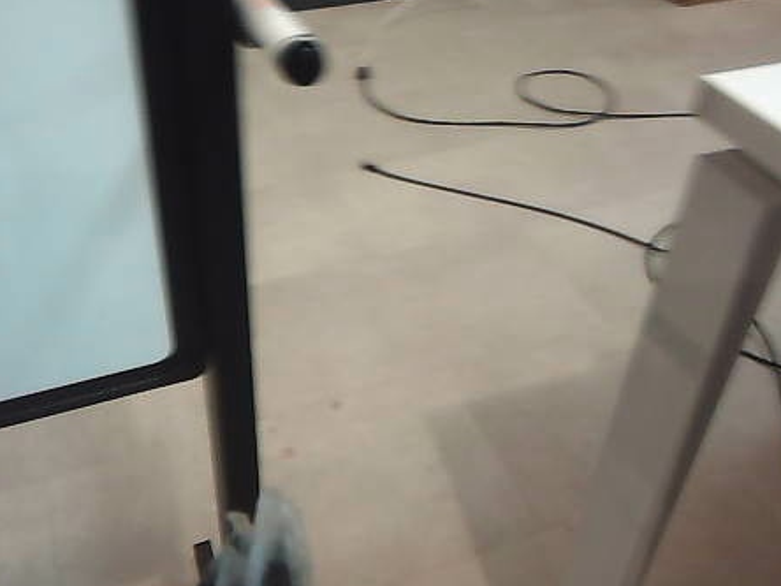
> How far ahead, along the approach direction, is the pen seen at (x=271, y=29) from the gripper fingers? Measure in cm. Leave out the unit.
19.9
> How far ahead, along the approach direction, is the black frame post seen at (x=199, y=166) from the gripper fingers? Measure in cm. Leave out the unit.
22.0
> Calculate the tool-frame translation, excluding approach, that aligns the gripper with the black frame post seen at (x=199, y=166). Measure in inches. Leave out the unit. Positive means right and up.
-1.9, -2.4
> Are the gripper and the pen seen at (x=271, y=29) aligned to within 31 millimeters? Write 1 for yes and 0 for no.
1
